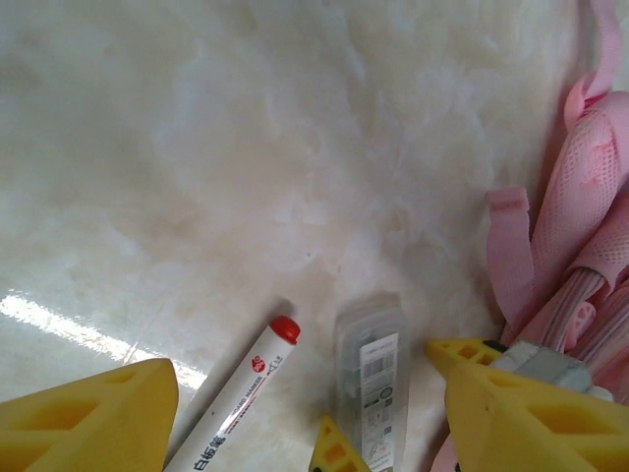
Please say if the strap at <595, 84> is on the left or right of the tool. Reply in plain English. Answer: Relative to the end effector, the strap at <595, 84> falls on the right.
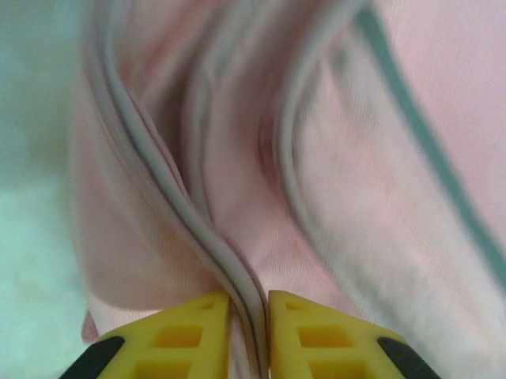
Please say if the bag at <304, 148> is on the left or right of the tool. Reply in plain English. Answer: Relative to the end effector, the bag at <304, 148> falls on the right.
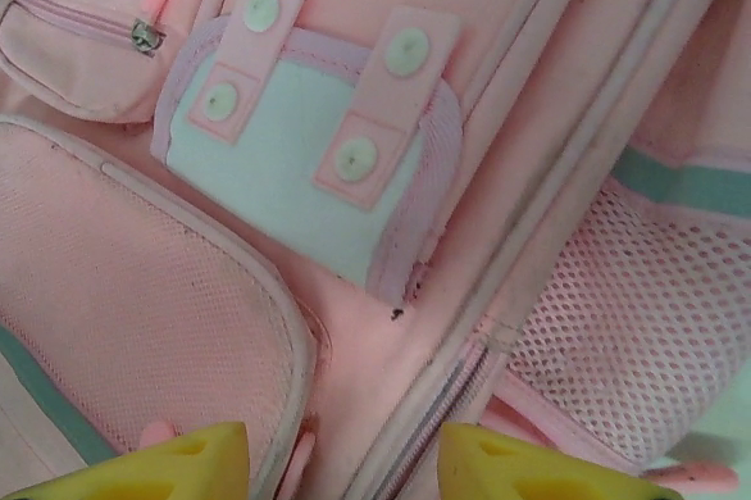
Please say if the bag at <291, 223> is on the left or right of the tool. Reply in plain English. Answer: Relative to the end effector, the bag at <291, 223> falls on the left.
